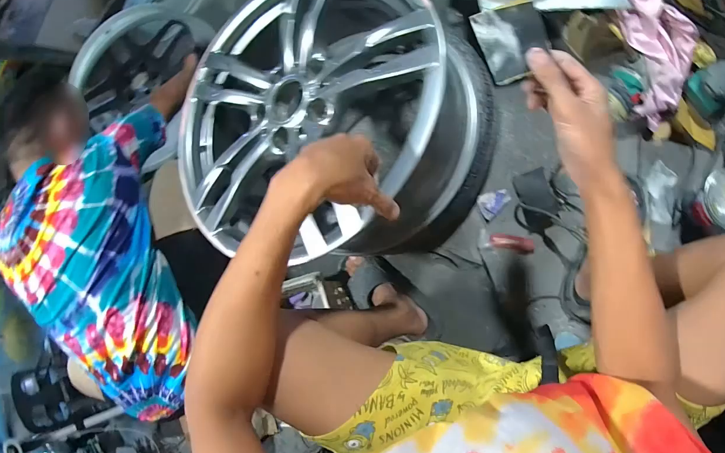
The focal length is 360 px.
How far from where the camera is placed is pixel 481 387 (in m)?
0.426

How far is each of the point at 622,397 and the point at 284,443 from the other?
43.49 inches

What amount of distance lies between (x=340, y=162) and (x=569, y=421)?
0.987ft

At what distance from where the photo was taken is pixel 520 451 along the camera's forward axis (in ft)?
0.656

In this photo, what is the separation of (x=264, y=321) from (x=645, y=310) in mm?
345

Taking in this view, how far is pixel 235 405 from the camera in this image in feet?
0.909

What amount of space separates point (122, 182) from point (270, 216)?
1.690 feet

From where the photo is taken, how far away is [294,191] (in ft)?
0.966

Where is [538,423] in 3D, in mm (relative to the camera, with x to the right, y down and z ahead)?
(133, 152, 224)

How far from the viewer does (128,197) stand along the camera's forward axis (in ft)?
1.977

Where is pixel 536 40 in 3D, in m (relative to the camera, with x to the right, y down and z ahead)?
(0.146, -0.177, 0.269)

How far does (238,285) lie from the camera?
0.288 metres

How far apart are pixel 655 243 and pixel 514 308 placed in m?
0.327

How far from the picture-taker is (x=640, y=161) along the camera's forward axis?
0.547 m

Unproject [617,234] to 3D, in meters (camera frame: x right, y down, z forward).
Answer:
(0.226, 0.000, 0.265)

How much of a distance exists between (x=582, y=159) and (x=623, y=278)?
0.116 meters

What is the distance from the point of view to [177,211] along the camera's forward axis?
734 mm

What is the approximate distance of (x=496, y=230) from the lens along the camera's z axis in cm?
68.8
